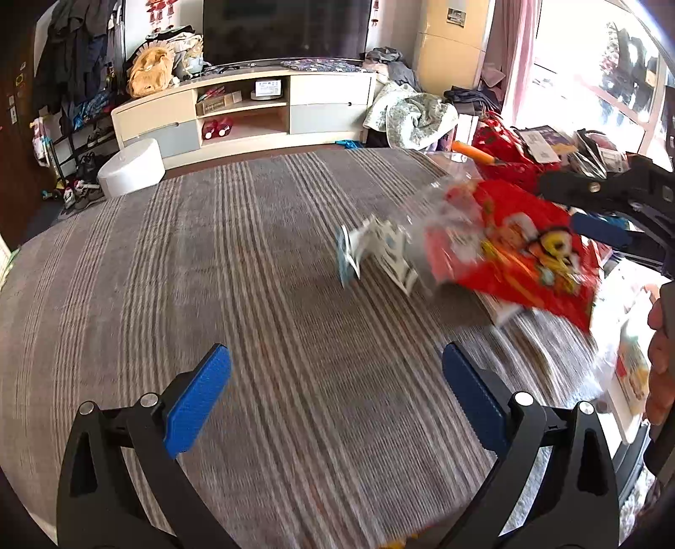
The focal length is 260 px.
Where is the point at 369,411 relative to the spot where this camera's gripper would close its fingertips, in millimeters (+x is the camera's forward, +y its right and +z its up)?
(44, 24, -70)

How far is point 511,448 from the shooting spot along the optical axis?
4.3 centimetres

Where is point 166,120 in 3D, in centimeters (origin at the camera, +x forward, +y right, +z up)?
(94.1, -87.6, 77.8)

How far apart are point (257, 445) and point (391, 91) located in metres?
1.722

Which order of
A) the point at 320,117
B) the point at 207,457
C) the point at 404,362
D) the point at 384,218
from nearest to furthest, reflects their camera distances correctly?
the point at 207,457 → the point at 404,362 → the point at 384,218 → the point at 320,117

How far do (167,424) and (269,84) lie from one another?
1.456m

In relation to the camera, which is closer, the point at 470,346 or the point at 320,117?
the point at 470,346

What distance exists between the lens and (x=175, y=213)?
0.995 feet

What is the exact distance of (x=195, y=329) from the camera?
0.665 ft

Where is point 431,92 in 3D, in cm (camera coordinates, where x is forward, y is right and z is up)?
(137.4, 63.6, 122.5)

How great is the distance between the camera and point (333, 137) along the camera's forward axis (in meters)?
1.388

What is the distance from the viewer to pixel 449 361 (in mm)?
98

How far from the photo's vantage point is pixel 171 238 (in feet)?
0.891

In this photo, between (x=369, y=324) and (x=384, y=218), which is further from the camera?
(x=384, y=218)

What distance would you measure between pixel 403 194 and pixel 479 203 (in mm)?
160

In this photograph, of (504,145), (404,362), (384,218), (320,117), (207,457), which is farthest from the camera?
(320,117)

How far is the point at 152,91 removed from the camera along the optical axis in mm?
807

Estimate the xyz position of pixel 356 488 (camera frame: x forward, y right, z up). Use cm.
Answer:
(13.4, 1.3, -15.1)

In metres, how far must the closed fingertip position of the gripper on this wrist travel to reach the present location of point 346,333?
0.089

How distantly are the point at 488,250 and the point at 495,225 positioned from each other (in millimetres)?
37

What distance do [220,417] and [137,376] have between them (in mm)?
89

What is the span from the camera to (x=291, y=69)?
104.9cm

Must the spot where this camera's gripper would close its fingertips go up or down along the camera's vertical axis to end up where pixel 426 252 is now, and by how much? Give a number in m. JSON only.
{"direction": "up", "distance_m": 0.053}

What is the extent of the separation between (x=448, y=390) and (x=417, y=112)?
63.05 inches

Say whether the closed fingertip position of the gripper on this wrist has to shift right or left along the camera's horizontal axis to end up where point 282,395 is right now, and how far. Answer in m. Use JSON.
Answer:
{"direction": "left", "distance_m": 0.042}

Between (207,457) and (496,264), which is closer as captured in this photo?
(207,457)

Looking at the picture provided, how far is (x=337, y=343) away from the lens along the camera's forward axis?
211 mm
